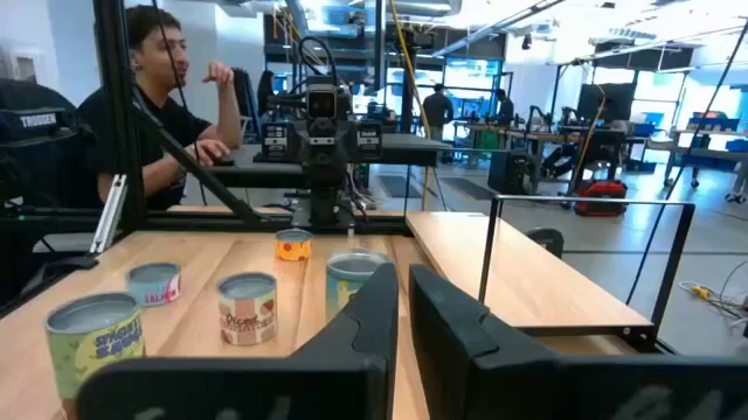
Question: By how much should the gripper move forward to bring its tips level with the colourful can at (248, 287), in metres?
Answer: ~0.263 metres

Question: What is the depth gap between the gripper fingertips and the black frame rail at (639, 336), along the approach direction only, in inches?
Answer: ~9.2 inches

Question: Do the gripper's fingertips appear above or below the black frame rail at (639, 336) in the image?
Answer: Above

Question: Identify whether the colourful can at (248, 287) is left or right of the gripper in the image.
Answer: Left

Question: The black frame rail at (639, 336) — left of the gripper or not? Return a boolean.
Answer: False

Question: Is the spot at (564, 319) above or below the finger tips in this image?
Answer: Below

